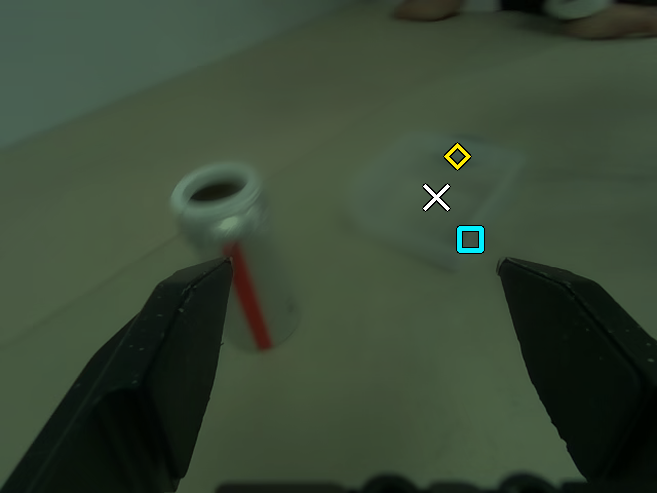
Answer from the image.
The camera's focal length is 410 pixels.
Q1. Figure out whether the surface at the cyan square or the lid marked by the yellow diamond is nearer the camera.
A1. The surface at the cyan square

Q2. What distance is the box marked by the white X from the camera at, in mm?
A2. 322 millimetres

